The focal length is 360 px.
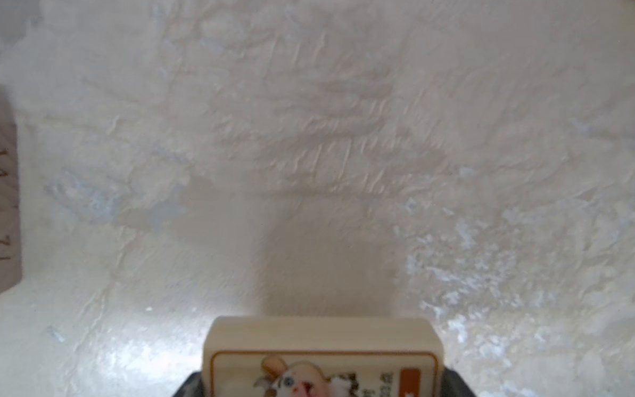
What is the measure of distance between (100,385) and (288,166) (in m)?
0.10

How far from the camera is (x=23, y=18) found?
108 millimetres

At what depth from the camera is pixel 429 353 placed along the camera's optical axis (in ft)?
0.29

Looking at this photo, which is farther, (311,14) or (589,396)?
(589,396)

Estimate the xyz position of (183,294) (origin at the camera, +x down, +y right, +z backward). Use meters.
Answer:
(0.030, -0.045, -0.122)

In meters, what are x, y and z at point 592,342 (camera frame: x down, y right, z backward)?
(0.047, 0.096, -0.125)

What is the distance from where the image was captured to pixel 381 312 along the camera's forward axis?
12.4 centimetres

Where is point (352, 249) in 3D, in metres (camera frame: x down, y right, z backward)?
(0.016, 0.012, -0.120)

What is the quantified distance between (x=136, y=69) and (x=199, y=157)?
0.03 metres

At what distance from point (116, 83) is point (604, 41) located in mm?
150

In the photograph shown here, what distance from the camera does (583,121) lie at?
112 millimetres

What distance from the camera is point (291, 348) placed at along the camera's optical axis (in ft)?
0.29

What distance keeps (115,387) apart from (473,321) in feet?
0.41

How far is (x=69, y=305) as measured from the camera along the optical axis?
0.12 metres

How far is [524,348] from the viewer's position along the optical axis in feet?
0.41

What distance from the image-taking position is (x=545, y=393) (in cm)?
12.9

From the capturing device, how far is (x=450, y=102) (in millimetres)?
112

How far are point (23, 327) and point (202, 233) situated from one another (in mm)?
70

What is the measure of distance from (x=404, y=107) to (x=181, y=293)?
0.09 meters
